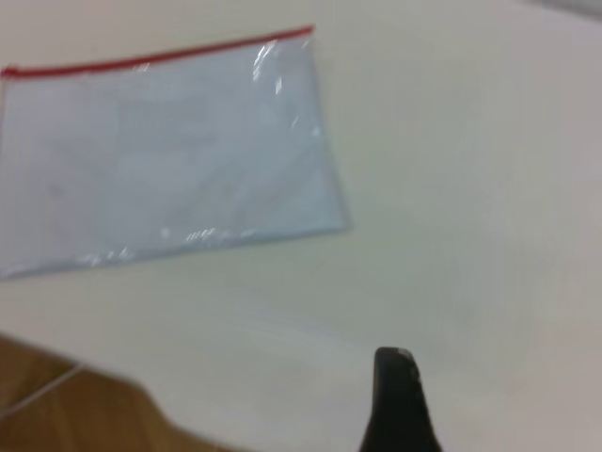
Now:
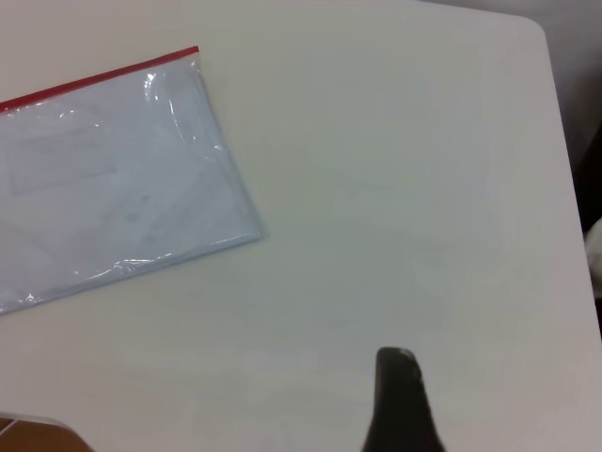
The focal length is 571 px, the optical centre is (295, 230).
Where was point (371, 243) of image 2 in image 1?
[458, 254]
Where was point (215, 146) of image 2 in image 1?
[315, 132]
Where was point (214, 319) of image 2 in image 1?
[289, 303]
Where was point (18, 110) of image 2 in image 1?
[130, 71]
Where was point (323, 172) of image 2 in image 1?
[418, 174]
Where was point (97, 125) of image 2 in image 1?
[204, 96]
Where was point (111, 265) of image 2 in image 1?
[199, 233]
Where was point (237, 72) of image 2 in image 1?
[347, 60]
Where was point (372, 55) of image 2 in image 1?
[488, 60]
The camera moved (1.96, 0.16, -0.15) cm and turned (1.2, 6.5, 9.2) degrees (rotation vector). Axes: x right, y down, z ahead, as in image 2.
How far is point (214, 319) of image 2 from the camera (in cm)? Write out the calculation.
Same point in image 1: (289, 303)
Lens distortion: small
With the camera's turn undone = (289, 303) rotated by (-1.2, -6.5, -9.2) degrees = (237, 321)
Parallax in x = 237 - 214 = 23 px
Pixels from centre = 237 - 295 = -58 px
Depth = (focal length × move right - pixels from centre × move ahead) / parallax = (571 × 1.96 - (-58) × (-0.15)) / 23 = (1119.16 - 8.7) / 23 = 1110.46 / 23 = 48.3 cm
